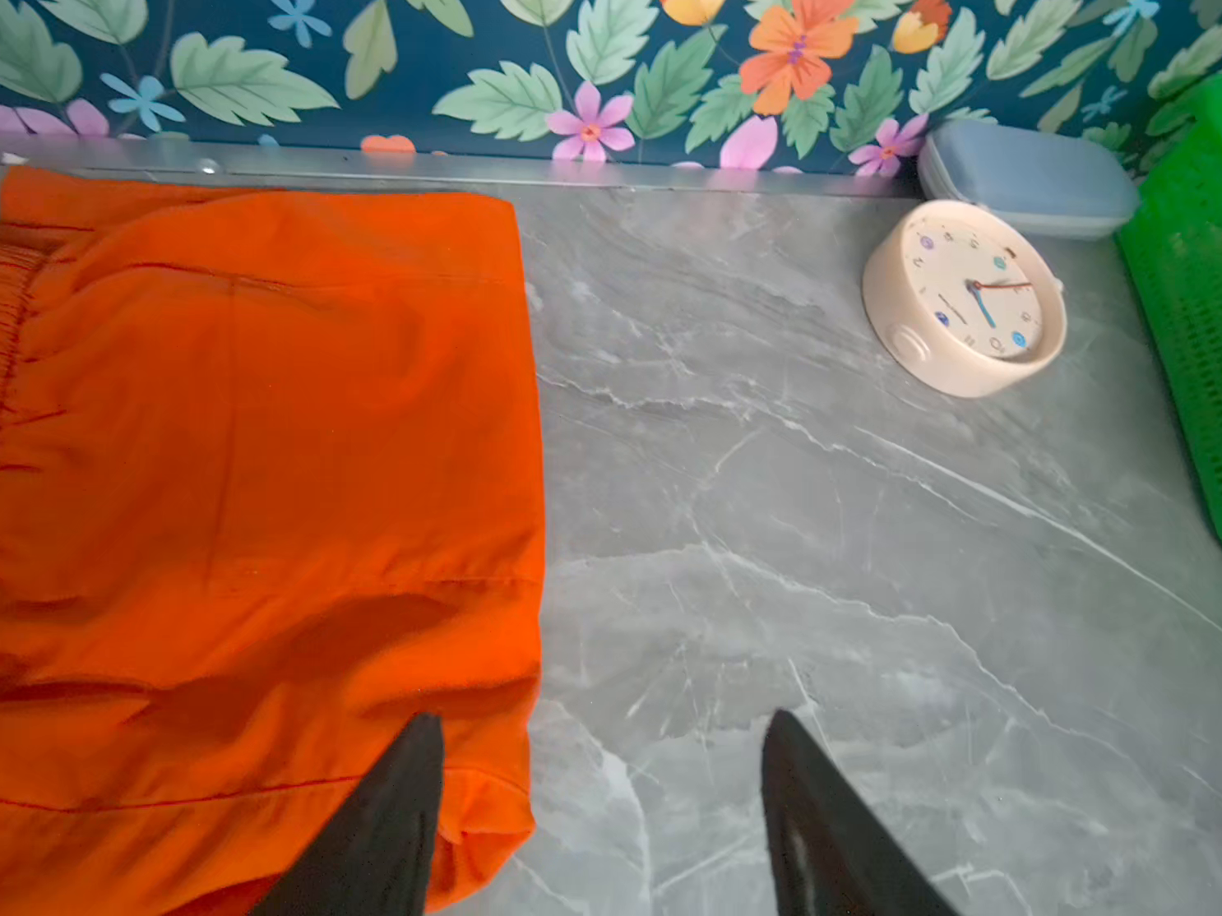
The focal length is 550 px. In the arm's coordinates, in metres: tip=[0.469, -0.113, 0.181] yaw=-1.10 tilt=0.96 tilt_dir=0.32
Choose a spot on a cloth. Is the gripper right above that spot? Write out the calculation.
Cloth: at (194, 437)
Where the gripper would land: (526, 742)
Gap right in the image ≈ -0.143 m
Gap up in the image ≈ 0.107 m
Image right, in the arm's axes = (cos(yaw), sin(yaw)) = (cos(-1.10), sin(-1.10)) = (0.454, -0.891)
Image up, in the arm's axes = (-sin(yaw), cos(yaw)) = (0.891, 0.454)
Move = gap right · image right + gap up · image up = -0.143 · (0.454, -0.891) + 0.107 · (0.891, 0.454) = (0.030, 0.176) m
Target = tip + move = (0.469, -0.113) + (0.030, 0.176) = (0.499, 0.063) m
Length of the move = √(0.030² + 0.176²) = 0.179 m
Lined up (within 0.02 m)? 0.179 ≥ 0.02, so no
